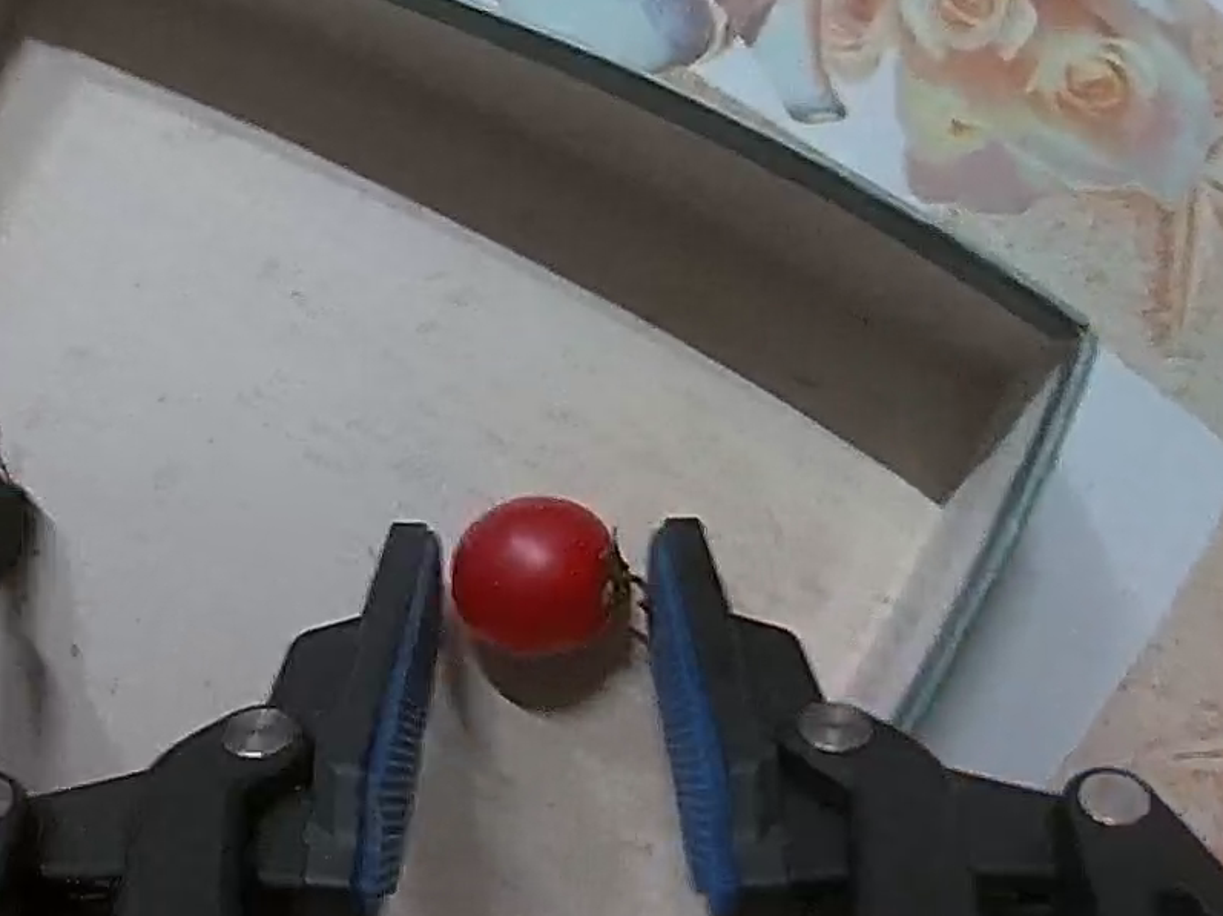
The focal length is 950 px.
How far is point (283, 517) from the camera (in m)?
0.142
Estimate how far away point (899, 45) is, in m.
0.137
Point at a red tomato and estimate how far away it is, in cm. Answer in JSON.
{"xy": [540, 582], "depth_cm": 11.4}
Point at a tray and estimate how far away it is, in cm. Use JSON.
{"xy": [284, 249], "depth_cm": 15.1}
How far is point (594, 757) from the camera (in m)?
0.126
